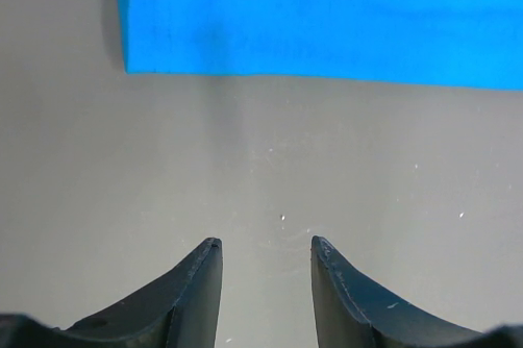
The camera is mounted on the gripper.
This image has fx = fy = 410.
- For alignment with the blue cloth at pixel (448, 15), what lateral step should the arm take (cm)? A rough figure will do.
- 11cm to the right.
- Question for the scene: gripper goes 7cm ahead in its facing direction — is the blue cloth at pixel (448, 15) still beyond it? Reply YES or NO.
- YES.
